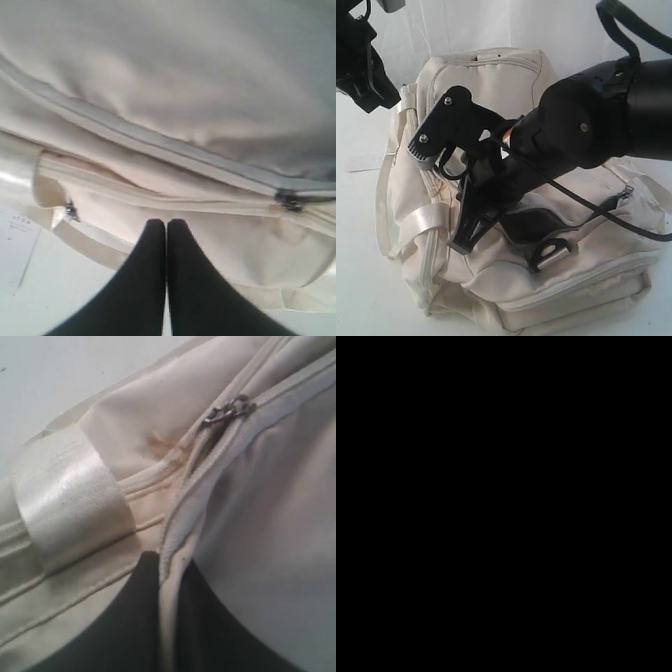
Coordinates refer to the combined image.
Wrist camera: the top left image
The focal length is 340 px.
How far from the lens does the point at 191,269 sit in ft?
0.278

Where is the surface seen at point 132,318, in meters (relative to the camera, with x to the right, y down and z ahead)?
(-0.007, 0.028, 0.065)

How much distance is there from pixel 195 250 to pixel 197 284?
16 mm

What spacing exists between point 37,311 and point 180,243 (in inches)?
13.12

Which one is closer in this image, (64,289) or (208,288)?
(208,288)

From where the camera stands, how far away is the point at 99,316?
2.58 inches

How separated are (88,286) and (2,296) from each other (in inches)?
3.73

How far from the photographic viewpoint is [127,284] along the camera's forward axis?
0.078 metres

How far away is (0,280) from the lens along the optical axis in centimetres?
37.8

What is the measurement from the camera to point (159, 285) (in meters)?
0.081

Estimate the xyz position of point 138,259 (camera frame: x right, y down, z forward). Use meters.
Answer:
(-0.008, 0.023, 0.089)

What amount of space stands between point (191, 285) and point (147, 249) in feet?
0.066

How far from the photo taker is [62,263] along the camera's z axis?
1.221 feet

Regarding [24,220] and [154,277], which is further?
[24,220]

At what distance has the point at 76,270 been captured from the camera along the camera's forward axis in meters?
0.370

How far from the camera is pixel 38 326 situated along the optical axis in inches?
14.52

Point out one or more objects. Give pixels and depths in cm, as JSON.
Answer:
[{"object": "flat white paper tag", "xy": [10, 247], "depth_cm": 38.0}]

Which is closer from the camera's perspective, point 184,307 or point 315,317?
point 184,307
